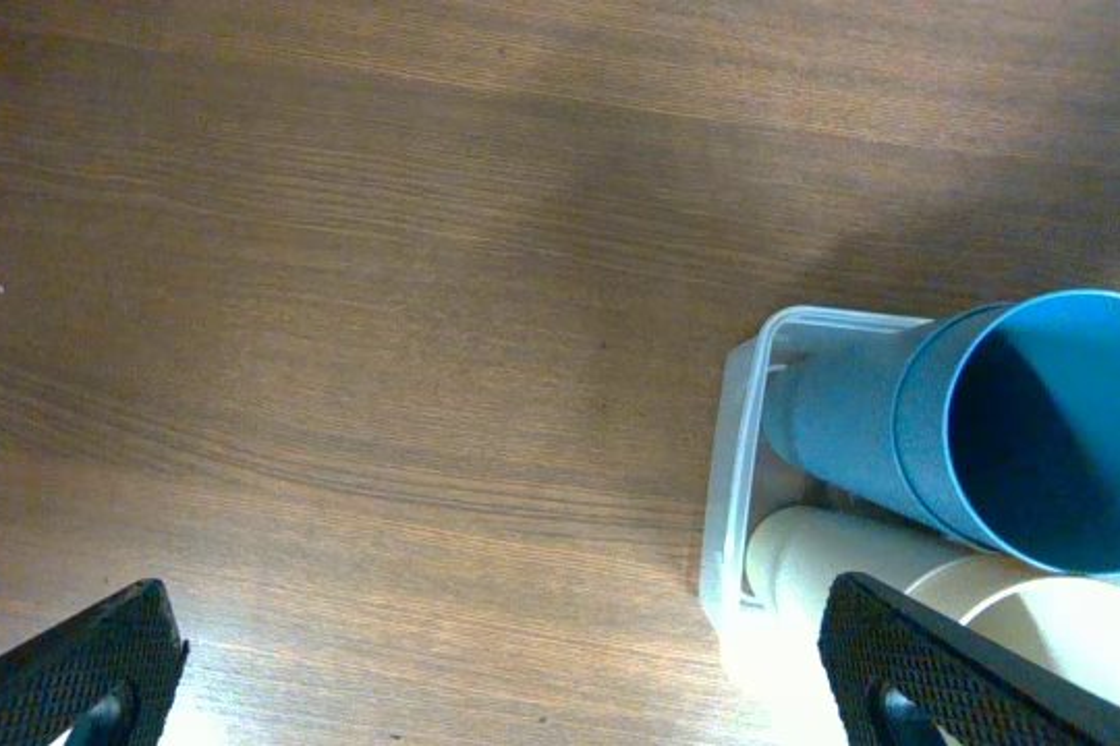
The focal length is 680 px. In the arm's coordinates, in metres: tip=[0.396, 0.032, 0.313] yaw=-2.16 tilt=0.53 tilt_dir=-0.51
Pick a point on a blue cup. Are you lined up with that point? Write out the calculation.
Blue cup: at (984, 417)
Going straight down, the gripper lands at: (528, 468)
Offset right in the picture ~ 0.204 m
Offset up in the picture ~ 0.033 m
Picture right, in the arm's axes = (cos(yaw), sin(yaw)) = (cos(-2.16), sin(-2.16)) = (-0.556, -0.831)
Picture up, in the arm's axes = (-sin(yaw), cos(yaw)) = (0.831, -0.556)
Move = offset right * picture right + offset up * picture up = 0.204 * (-0.556, -0.831) + 0.033 * (0.831, -0.556) = (-0.086, -0.188) m
Target = tip + move = (0.396, 0.032) + (-0.086, -0.188) = (0.310, -0.156) m
Distance to move = sqrt((-0.086)**2 + (-0.188)**2) = 0.207 m
Lined up (within 0.02 m)? 0.207 >= 0.02, so no
